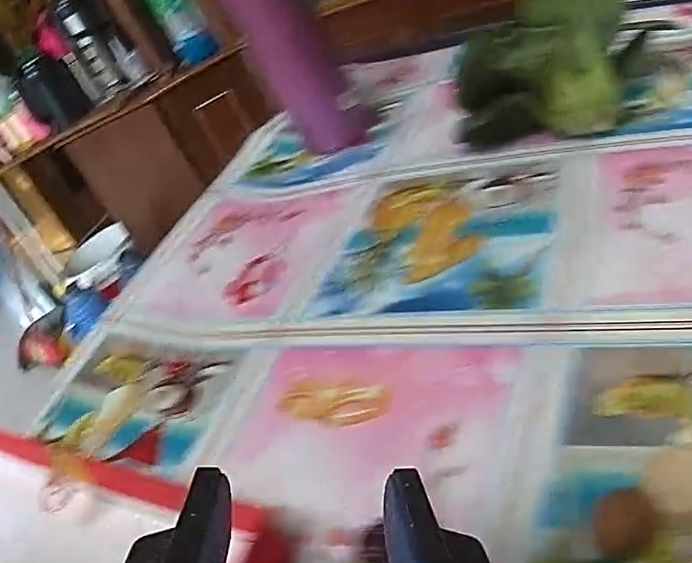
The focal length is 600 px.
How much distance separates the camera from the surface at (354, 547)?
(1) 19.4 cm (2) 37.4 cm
(1)
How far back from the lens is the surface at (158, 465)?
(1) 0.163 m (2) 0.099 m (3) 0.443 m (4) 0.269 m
(4)
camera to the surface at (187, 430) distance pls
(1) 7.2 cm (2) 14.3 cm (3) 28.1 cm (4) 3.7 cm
(3)
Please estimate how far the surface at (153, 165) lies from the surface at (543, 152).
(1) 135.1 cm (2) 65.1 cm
(1)
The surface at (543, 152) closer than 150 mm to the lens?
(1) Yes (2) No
(2)
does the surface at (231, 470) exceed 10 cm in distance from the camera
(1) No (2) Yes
(2)
